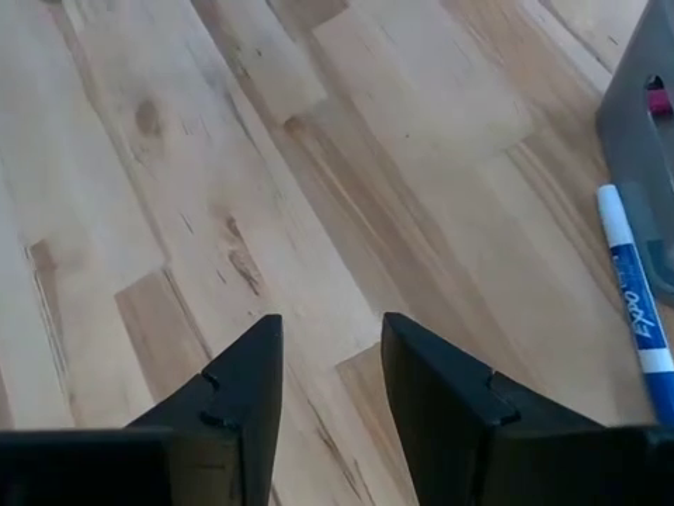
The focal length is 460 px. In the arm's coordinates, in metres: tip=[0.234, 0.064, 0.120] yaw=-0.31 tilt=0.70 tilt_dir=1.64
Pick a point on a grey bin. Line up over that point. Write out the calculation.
Grey bin: at (648, 160)
Going straight down, the gripper lands at: (388, 359)
Error right in the image ≈ 0.120 m
Error up in the image ≈ 0.084 m
Image right, in the arm's axes = (cos(yaw), sin(yaw)) = (cos(-0.31), sin(-0.31)) = (0.952, -0.305)
Image up, in the arm's axes = (-sin(yaw), cos(yaw)) = (0.305, 0.952)
Move = error right * image right + error up * image up = 0.120 * (0.952, -0.305) + 0.084 * (0.305, 0.952) = (0.140, 0.043) m
Target = tip + move = (0.234, 0.064) + (0.140, 0.043) = (0.374, 0.107) m
Length of the move = sqrt(0.140^2 + 0.043^2) = 0.146 m
Lined up before moving (within 0.02 m)? 0.146 >= 0.02, so no
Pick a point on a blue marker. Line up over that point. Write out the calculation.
Blue marker: at (655, 356)
Going straight down, the gripper lands at: (388, 359)
Error right in the image ≈ 0.115 m
Error up in the image ≈ 0.000 m
Image right, in the arm's axes = (cos(yaw), sin(yaw)) = (cos(-0.31), sin(-0.31)) = (0.952, -0.305)
Image up, in the arm's axes = (-sin(yaw), cos(yaw)) = (0.305, 0.952)
Move = error right * image right + error up * image up = 0.115 * (0.952, -0.305) + 0.000 * (0.305, 0.952) = (0.109, -0.035) m
Target = tip + move = (0.234, 0.064) + (0.109, -0.035) = (0.343, 0.029) m
Length of the move = sqrt(0.109^2 + (-0.035)^2) = 0.114 m
Lined up before moving (within 0.02 m)? 0.114 >= 0.02, so no
